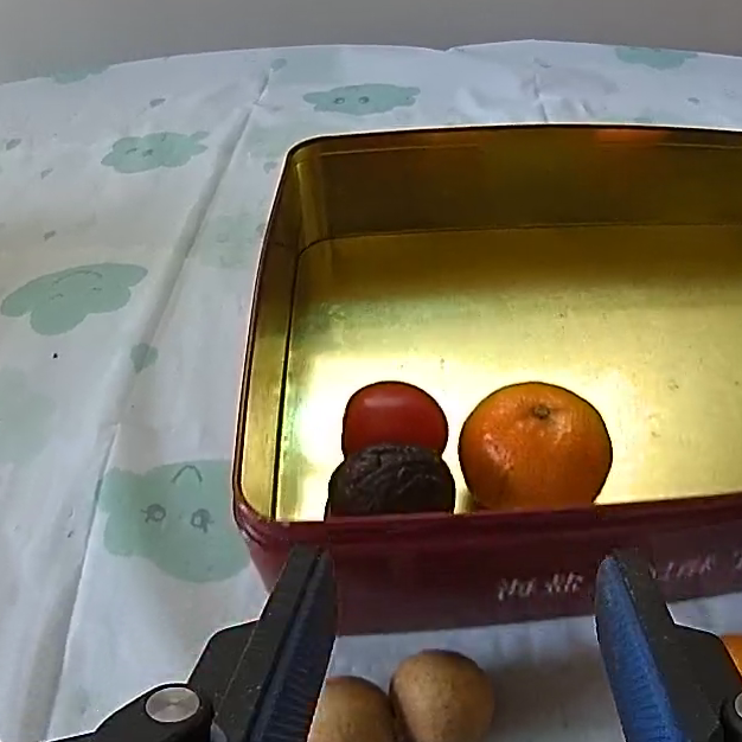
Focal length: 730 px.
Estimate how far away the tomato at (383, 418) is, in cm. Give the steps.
Real size ≈ 2.8 cm
Opposite edges: (344, 418), (445, 418)
Size in the image = 445 − 344 = 101 px
Distance from the camera = focal length × real size / size in the image = 730 × 2.8 / 101 = 20.2 cm
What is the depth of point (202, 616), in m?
0.183
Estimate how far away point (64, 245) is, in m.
0.305
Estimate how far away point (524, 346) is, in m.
0.261
